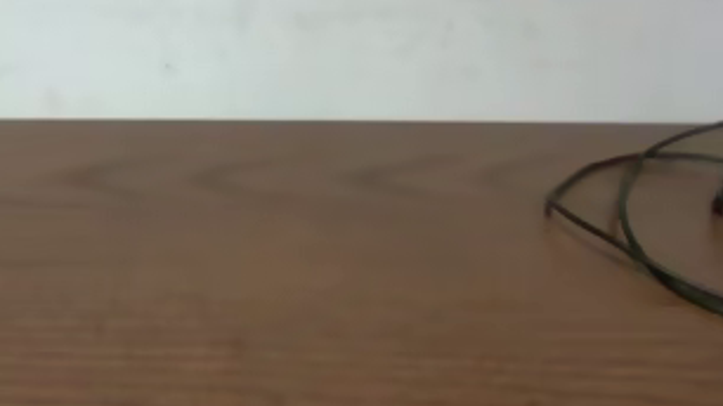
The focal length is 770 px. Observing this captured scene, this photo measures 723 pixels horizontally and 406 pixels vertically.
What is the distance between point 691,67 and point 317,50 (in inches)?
12.28

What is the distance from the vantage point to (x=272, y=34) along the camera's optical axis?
22.90 inches

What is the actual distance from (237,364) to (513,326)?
0.490 feet

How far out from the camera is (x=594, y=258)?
0.489m

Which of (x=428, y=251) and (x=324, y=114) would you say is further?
(x=324, y=114)

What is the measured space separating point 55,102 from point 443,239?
1.011 ft

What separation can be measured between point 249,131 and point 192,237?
0.544 feet

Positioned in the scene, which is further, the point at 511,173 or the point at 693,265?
the point at 511,173

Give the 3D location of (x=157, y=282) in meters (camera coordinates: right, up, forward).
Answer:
(-0.112, -0.043, 0.408)

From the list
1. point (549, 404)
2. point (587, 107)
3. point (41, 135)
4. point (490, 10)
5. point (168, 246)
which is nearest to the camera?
point (549, 404)

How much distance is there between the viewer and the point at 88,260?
41.7 cm

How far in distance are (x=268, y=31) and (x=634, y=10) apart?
0.945 feet

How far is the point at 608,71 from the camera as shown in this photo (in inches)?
26.15

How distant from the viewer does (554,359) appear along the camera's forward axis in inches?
15.59

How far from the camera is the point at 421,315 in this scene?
415 millimetres

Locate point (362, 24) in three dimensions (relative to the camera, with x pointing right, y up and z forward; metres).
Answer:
(-0.002, 0.134, 0.595)

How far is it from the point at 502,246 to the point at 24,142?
0.341 m

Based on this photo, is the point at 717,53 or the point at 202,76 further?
the point at 717,53

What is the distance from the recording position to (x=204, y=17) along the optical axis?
563 mm

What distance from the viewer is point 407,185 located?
54.7 centimetres

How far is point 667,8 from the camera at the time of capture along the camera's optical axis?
0.650 m

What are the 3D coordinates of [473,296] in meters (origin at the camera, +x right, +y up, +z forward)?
(0.060, -0.052, 0.438)

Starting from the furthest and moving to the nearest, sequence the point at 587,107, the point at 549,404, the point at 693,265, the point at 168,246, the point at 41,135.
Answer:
1. the point at 587,107
2. the point at 41,135
3. the point at 693,265
4. the point at 168,246
5. the point at 549,404
